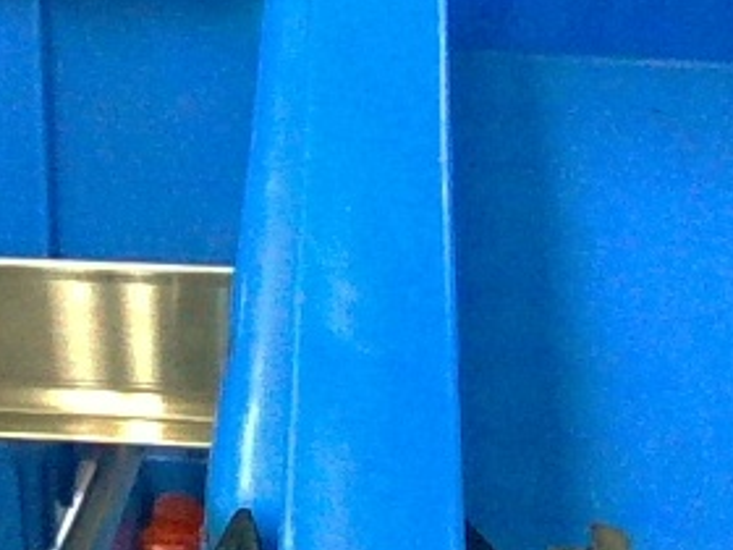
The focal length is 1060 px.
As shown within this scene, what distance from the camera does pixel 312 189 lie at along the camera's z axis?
99 mm

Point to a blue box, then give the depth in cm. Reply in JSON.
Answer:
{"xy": [51, 95], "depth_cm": 52.4}

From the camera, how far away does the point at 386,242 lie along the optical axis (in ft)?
0.31

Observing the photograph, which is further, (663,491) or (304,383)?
(663,491)

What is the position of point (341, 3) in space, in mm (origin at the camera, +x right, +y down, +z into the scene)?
(-3, -28, 110)

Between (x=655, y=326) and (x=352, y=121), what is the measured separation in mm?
189

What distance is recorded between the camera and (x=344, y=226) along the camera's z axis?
96 millimetres

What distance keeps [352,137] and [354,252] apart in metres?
0.01

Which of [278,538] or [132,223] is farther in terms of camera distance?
[132,223]

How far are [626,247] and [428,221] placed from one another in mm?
198

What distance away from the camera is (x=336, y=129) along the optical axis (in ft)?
0.34

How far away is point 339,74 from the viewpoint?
0.11 m

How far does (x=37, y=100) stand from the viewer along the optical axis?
522mm

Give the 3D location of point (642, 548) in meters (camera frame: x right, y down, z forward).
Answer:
(0.057, 0.057, 0.227)

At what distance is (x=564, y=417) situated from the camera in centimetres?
25.1

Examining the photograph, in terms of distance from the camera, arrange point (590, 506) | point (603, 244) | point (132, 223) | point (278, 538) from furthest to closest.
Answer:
point (132, 223), point (603, 244), point (590, 506), point (278, 538)

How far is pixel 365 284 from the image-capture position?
0.306 ft

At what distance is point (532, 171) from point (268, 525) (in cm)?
21.2
